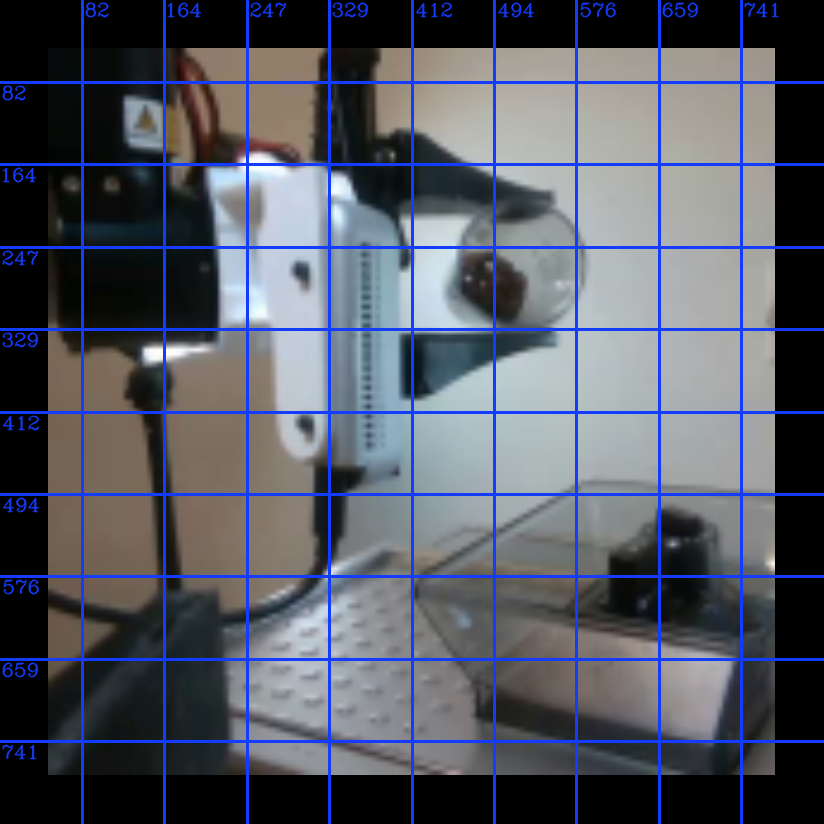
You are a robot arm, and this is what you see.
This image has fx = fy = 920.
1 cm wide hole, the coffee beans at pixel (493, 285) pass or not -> no
